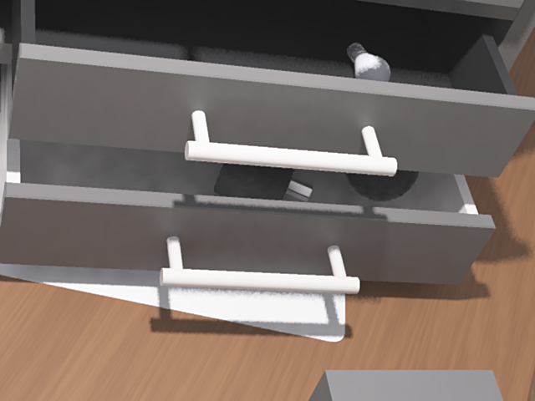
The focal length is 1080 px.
**Question:** From where this photo was taken, how far away is the bulb located at (368, 64) (mm)?
**Answer:** That's 740mm.

**Question:** delta depth pixel (202, 170) vs pixel (76, 85) (mm)?
**Answer:** It's 171mm deeper.

**Question:** how far is it the bulb located at (368, 64) to pixel (33, 219)
Report lengths in mm.
**Answer:** Roughly 251mm in a straight line.

